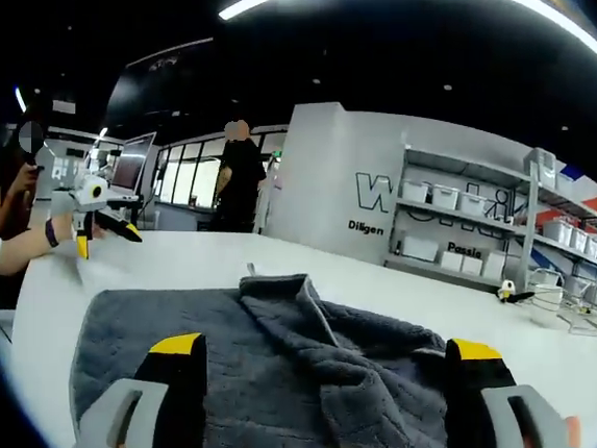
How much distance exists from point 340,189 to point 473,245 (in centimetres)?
187.2

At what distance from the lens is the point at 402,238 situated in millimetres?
2249

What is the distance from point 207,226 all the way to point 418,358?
253.7 cm

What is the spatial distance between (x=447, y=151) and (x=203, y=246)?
285.3 cm

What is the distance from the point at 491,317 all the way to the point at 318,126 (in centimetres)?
301.6

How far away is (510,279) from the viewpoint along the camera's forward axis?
1.55 metres

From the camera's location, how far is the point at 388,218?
2.56 m

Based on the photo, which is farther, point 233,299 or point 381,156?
point 381,156

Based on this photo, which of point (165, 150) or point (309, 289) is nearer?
point (309, 289)

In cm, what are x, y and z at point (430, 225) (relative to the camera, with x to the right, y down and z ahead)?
(156.9, -0.4, 229.4)

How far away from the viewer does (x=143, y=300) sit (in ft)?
0.83

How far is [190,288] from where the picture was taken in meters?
0.36

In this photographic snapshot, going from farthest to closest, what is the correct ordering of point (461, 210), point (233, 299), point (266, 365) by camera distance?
point (461, 210) > point (233, 299) > point (266, 365)

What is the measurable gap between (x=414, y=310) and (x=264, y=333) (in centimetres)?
36.2

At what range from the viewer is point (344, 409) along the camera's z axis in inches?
4.58

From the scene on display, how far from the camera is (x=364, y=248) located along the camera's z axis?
2.67m

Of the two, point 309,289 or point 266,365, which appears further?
point 309,289

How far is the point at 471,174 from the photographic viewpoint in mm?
1930

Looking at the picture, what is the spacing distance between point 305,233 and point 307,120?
1.65 meters

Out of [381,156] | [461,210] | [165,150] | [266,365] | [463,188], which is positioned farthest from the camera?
[165,150]

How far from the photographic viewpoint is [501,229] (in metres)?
1.82

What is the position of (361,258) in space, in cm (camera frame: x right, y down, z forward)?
(78.7, 43.9, 268.1)

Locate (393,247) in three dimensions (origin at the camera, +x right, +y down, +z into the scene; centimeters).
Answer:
(113.6, 27.4, 246.7)
